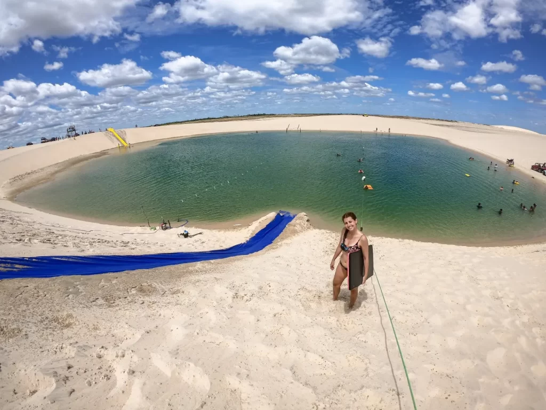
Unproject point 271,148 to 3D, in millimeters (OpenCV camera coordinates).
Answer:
(-297, -12525, 57531)

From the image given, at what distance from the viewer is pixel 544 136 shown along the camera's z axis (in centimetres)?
7544

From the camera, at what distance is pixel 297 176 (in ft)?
105

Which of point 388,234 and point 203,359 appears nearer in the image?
point 203,359

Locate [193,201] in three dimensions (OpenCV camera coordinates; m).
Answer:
(-7.47, -0.33, 24.39)

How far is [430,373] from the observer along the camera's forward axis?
15.0 feet

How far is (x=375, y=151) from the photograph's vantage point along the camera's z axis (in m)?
51.0

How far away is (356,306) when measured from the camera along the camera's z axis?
6.64 meters

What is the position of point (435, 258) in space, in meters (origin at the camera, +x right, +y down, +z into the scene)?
(6.60, 2.18, 10.50)

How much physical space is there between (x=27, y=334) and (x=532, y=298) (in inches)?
463

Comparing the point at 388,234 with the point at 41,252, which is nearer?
the point at 41,252

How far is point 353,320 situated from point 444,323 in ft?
6.76

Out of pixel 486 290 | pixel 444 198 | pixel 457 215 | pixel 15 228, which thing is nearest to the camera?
pixel 486 290

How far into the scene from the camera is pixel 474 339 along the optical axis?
5.48 metres

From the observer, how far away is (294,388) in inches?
157

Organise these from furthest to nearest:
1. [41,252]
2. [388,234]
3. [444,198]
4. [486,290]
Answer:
[444,198]
[388,234]
[41,252]
[486,290]

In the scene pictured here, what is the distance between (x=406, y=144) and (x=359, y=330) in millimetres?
66653

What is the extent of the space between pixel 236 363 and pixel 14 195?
3855 cm

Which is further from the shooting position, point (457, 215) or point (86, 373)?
point (457, 215)

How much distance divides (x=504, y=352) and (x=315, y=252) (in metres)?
7.32

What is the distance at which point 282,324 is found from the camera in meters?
5.52

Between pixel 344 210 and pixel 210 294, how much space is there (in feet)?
51.6

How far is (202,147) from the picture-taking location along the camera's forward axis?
6512 cm
